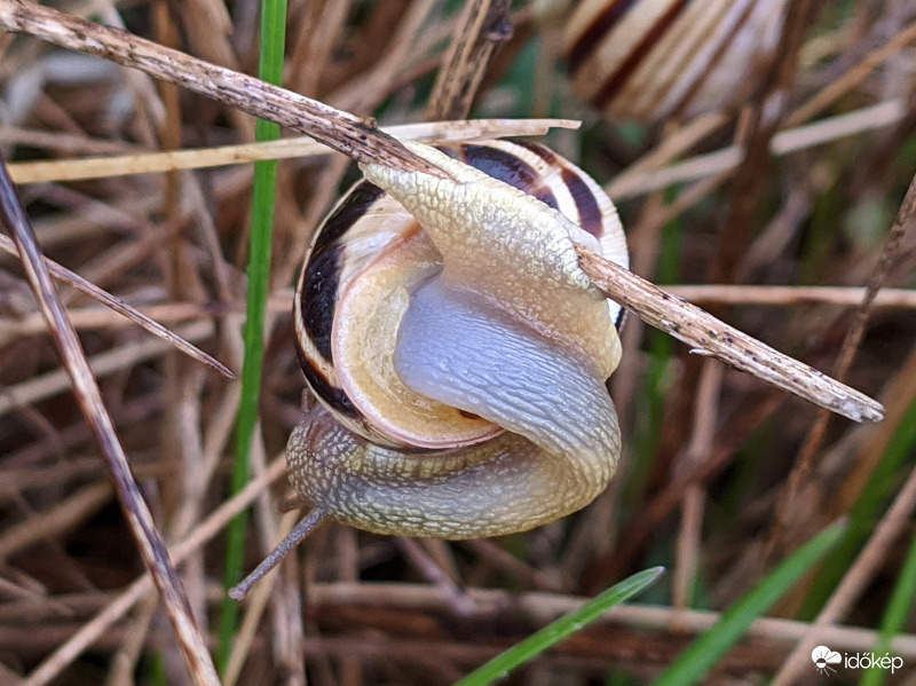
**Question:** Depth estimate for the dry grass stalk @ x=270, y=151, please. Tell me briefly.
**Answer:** It's about 9.2 cm away.

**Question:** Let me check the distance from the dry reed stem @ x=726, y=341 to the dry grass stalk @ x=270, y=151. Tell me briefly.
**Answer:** approx 3.3 cm

